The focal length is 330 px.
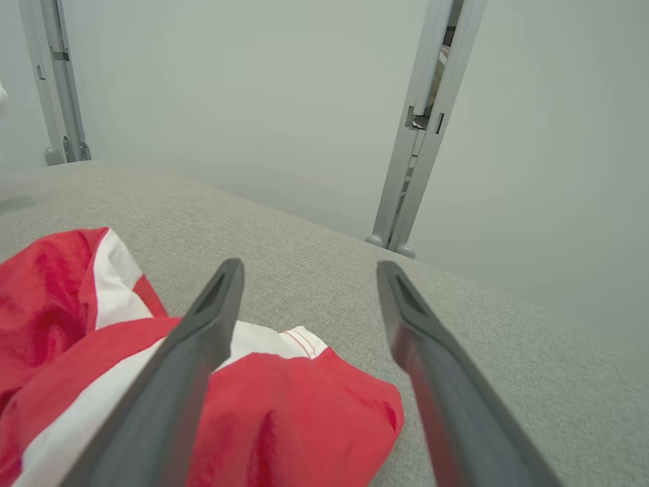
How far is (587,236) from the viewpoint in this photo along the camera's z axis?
57.3 centimetres

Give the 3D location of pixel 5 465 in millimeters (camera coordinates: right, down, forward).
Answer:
(-118, 82, 109)

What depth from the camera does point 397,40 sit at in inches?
22.38

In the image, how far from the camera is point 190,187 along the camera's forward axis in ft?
1.652

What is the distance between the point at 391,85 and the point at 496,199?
27.3 cm

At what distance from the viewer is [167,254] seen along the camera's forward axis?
32.1 cm

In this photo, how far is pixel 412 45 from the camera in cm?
56.3

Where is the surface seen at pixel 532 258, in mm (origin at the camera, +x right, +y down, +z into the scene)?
(369, 26, 621)

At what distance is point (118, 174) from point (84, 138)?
2.280 feet

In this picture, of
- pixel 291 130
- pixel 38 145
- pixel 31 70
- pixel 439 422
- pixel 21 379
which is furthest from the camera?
pixel 38 145

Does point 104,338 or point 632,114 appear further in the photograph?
point 632,114

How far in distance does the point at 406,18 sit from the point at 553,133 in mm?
295

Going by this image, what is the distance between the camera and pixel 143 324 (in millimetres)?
166

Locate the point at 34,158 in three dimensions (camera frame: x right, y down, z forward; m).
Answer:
(-0.801, -0.235, 0.845)

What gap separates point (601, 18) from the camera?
46.3 centimetres

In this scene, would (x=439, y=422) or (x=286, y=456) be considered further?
(x=286, y=456)

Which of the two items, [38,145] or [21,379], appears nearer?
[21,379]

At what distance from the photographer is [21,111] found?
78.5cm

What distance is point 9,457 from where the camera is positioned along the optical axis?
0.111 metres

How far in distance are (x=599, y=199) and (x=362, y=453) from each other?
58.9 cm

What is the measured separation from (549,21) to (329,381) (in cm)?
58.6

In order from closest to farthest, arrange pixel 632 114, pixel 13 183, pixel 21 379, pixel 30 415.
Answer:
pixel 30 415 → pixel 21 379 → pixel 13 183 → pixel 632 114

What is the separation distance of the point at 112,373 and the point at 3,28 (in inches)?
41.44
